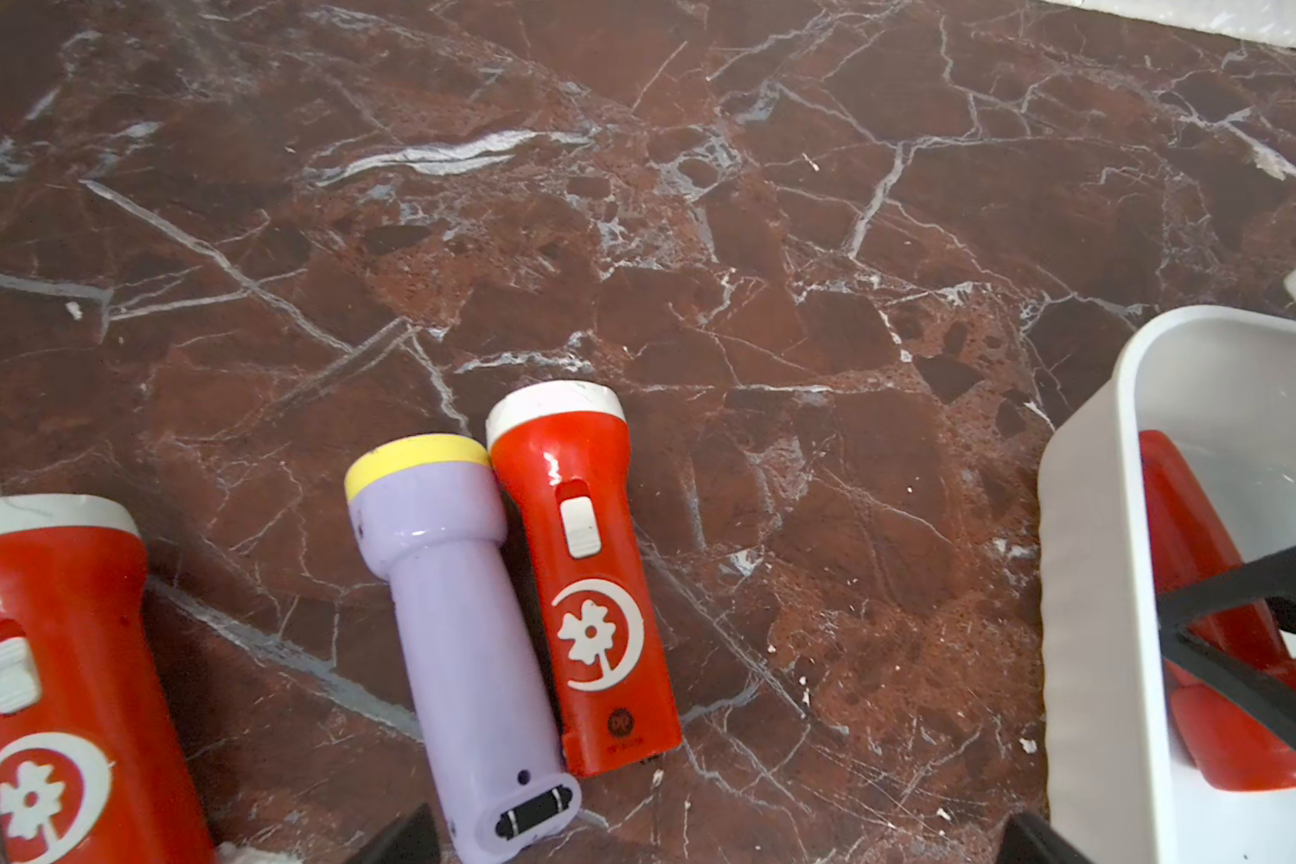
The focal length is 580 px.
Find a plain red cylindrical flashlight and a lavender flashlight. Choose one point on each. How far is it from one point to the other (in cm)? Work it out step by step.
Plain red cylindrical flashlight: pixel (559, 441), depth ≈ 18.8 cm
Lavender flashlight: pixel (427, 513), depth ≈ 17.7 cm
Offset across the image ≈ 4.3 cm
Depth offset = 18.8 - 17.7 = 1.1 cm
Distance = √(offset across the image² + depth offset²) = √(4.3² + 1.1²) = 4.4 cm
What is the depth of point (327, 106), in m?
0.276
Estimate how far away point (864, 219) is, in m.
0.291
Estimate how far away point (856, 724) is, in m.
0.213
